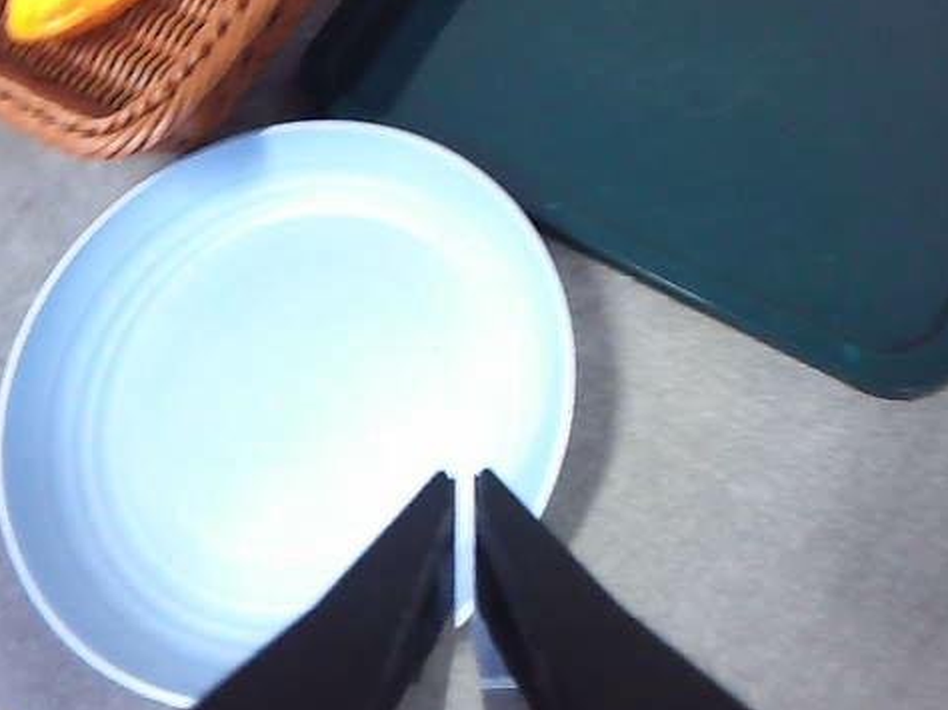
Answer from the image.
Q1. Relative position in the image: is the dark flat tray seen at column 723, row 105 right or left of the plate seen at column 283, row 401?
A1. Right

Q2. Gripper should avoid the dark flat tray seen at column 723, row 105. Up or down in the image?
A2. Down

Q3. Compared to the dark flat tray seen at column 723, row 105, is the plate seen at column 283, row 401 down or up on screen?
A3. Down

